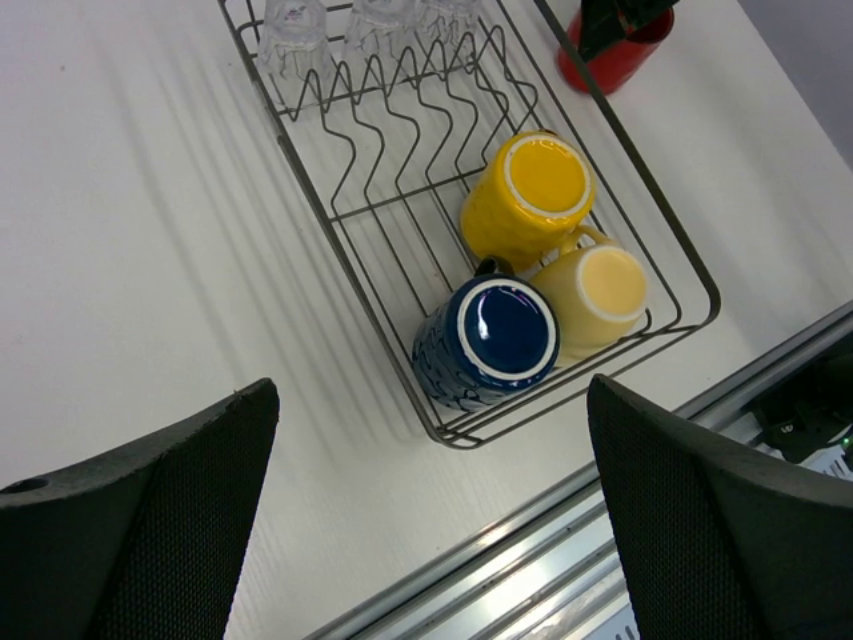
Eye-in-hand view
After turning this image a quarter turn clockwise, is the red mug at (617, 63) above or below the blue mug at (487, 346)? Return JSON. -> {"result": "below"}
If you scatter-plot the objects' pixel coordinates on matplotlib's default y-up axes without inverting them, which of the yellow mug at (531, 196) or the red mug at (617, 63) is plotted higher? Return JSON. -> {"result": "the yellow mug"}
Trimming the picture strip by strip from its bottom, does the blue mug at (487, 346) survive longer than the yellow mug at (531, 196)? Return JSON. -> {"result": "no"}
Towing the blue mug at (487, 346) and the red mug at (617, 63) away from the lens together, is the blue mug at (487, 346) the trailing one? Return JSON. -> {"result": "yes"}
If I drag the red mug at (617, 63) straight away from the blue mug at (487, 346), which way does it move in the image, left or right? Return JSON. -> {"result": "right"}
